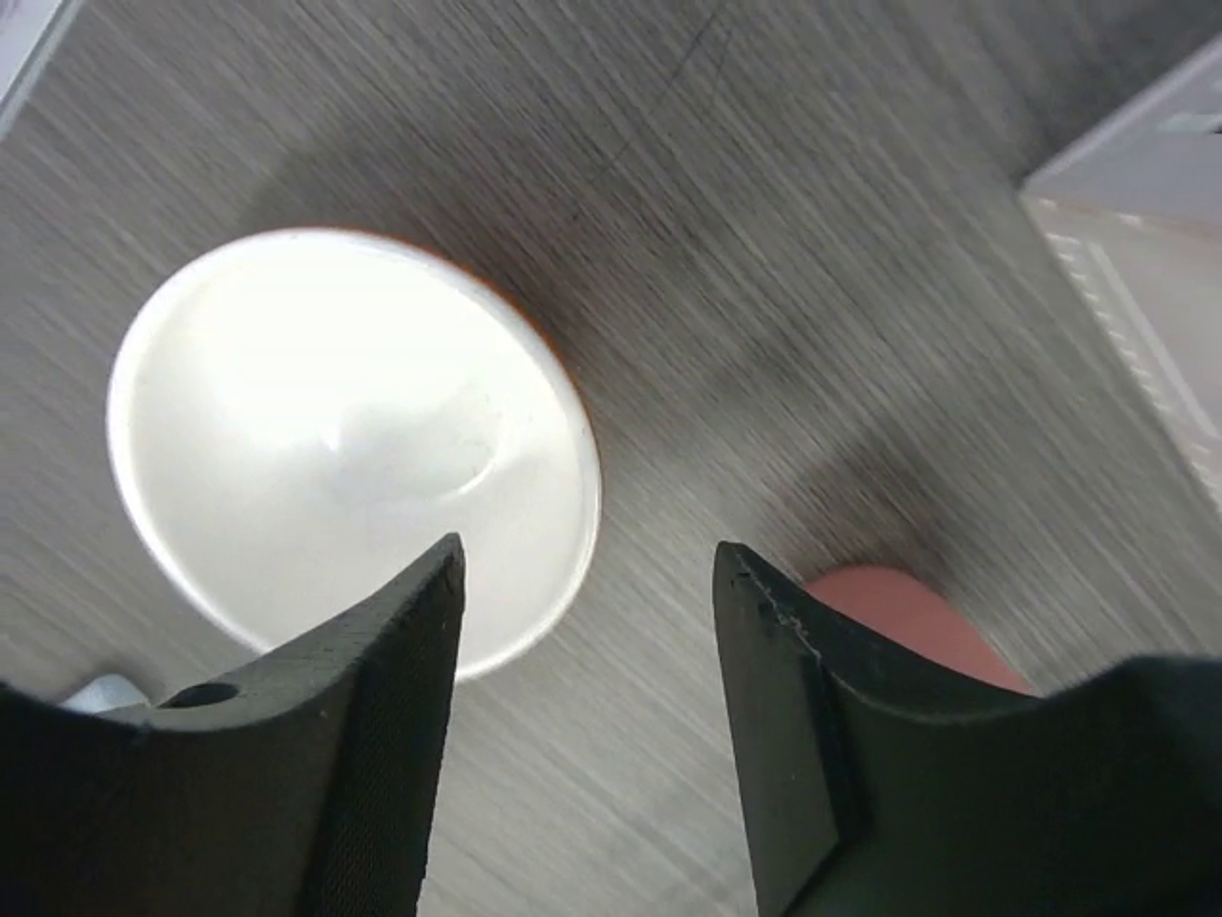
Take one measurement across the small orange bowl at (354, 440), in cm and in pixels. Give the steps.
True size ≈ 11.5 cm
Opposite edges: (108, 413), (599, 484)
Size in pixels = √((599 − 108)² + (484 − 413)²) = 496 px
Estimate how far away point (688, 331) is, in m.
0.209
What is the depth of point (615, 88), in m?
0.186
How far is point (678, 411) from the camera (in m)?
0.219
